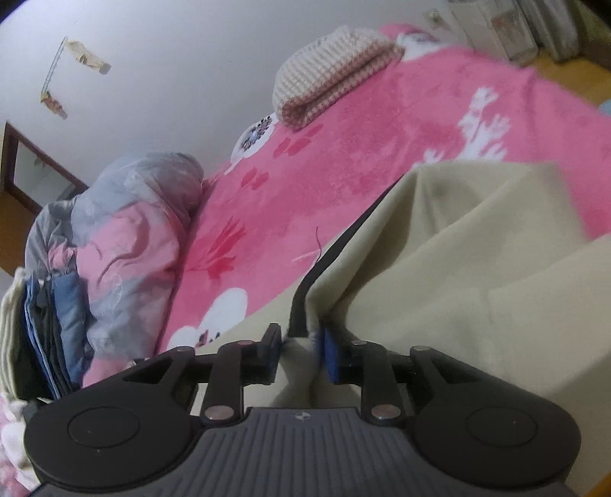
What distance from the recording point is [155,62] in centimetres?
102.3

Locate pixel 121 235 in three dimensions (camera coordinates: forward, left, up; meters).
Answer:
(0.461, 0.342, 0.051)

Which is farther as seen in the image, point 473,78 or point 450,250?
point 473,78

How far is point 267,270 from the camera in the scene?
0.919 ft

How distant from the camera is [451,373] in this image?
0.071 metres

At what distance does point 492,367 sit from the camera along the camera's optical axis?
7.5cm

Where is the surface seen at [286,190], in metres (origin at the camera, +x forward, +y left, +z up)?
(0.353, 0.020, 0.091)

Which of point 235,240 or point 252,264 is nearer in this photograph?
point 252,264

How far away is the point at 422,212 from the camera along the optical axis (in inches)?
5.45

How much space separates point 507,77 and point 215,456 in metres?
0.305

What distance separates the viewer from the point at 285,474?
39mm

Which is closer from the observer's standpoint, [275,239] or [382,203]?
[382,203]

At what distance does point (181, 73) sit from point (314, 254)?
139.6 cm

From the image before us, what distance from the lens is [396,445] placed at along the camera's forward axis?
45 millimetres

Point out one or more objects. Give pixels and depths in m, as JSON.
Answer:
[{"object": "folded checked blanket", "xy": [328, 72], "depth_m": 0.378}, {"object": "crumpled pink-grey quilt", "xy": [126, 244], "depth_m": 0.452}]

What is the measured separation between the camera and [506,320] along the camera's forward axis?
79 mm

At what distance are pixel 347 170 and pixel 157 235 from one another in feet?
1.293

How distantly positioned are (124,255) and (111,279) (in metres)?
0.052
